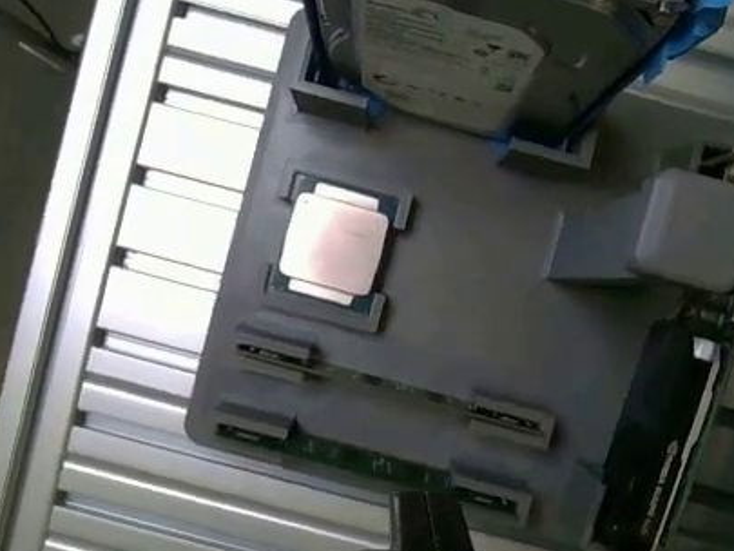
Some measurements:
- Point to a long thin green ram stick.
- (356, 455)
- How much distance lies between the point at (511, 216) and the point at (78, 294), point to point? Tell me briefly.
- approx 0.207 m
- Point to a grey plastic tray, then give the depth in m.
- (515, 330), 0.326 m
